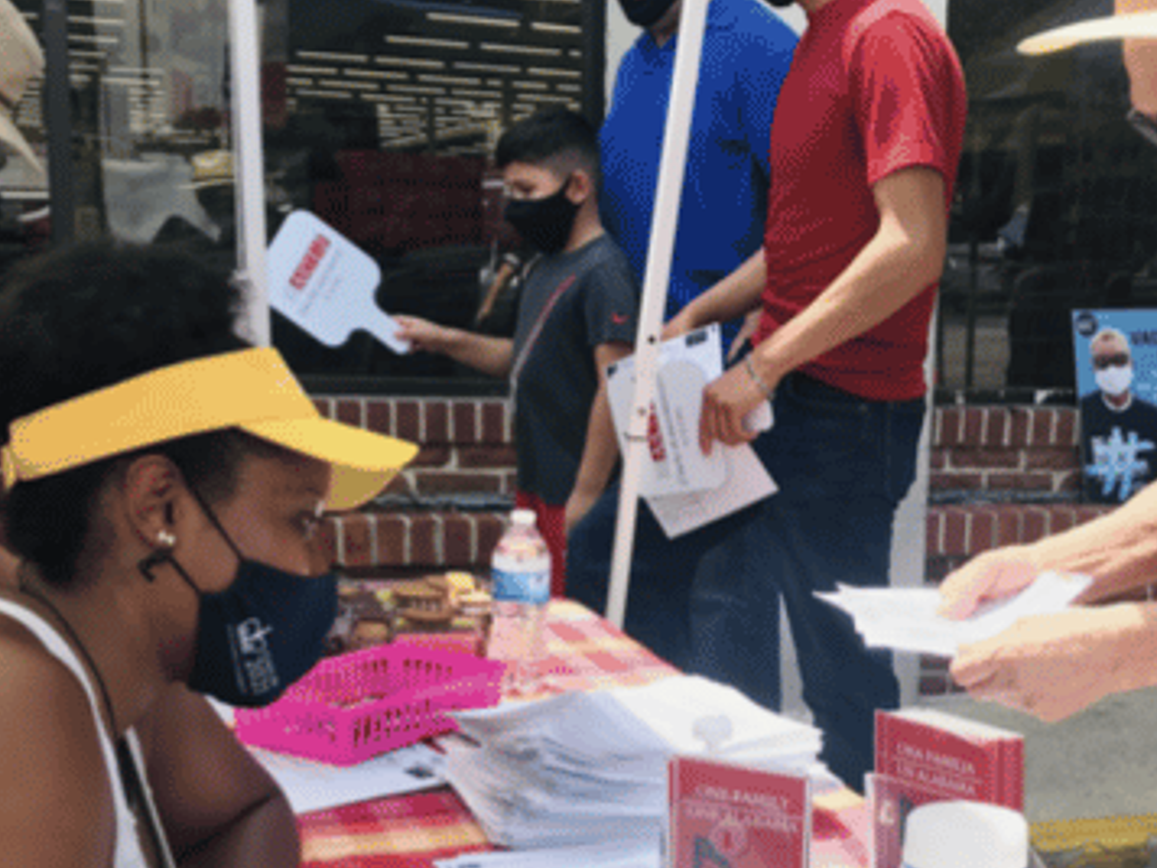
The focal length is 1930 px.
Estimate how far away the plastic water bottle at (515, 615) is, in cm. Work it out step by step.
Opposite edges: (524, 507), (512, 698)
Physical size ≈ 28.9 cm
Size in pixels = √((524 - 512)² + (698 - 507)²) = 191 px
Distance from the camera = focal length × physical size / size in pixels = 1930 × 28.9 / 191 = 292.0 cm
